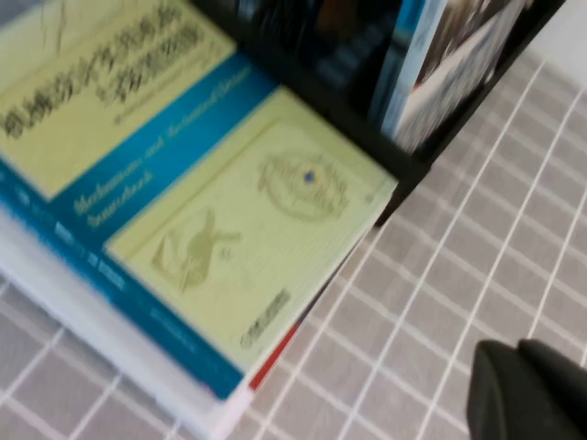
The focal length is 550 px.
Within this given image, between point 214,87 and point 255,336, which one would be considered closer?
point 255,336

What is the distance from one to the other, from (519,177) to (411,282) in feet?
0.54

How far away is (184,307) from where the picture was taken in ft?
1.09

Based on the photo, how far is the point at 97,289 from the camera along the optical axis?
331mm

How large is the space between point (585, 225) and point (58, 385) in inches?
18.34

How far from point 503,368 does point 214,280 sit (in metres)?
0.26

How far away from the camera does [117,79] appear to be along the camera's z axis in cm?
38.4

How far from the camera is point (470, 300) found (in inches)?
18.16

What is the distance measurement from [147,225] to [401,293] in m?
0.21

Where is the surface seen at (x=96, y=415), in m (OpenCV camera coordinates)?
(-0.126, 0.119, 0.362)

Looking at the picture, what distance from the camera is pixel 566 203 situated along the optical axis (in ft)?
1.73

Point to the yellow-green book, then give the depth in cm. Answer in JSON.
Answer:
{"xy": [211, 193], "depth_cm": 36.6}

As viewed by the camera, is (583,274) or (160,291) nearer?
(160,291)

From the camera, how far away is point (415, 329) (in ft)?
1.44

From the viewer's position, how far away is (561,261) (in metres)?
0.50

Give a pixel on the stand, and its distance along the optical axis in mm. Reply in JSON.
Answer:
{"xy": [403, 159], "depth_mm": 390}

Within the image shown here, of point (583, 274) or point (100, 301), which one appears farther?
point (583, 274)

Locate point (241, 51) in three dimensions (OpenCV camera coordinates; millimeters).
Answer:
(-37, -135, 419)

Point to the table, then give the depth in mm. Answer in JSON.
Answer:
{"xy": [478, 276], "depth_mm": 473}

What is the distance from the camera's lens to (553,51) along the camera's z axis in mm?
582
